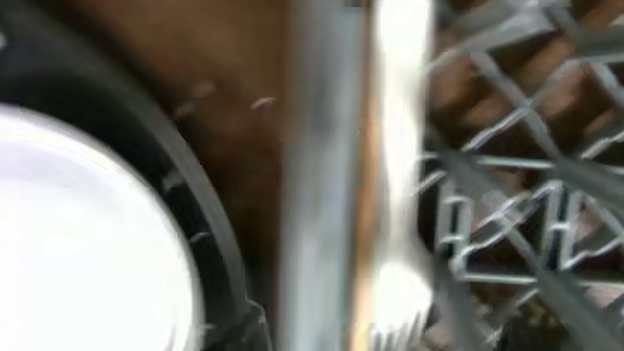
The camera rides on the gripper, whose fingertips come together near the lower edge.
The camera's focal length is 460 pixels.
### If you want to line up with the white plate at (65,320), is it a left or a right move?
Left.

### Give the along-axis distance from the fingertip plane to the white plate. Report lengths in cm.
10.4 cm.

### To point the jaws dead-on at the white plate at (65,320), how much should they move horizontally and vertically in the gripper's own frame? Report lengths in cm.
15.8 cm to the left and 9.4 cm down.

